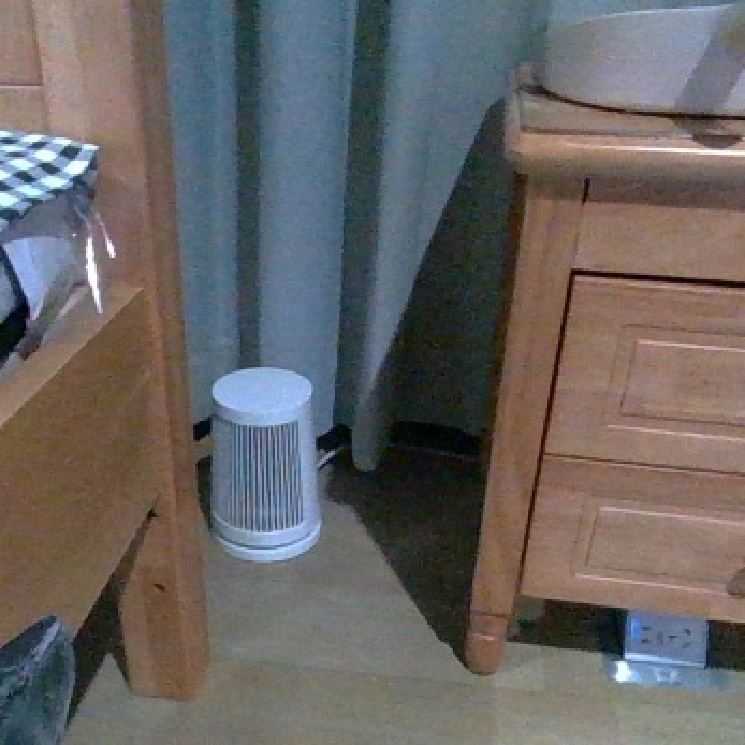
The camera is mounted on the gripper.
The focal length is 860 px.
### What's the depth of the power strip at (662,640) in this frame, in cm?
About 79.6 cm.

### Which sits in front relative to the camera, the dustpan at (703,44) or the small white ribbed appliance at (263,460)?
The dustpan.

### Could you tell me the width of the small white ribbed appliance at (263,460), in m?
About 0.121 m.

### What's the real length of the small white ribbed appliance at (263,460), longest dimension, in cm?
About 22.2 cm.

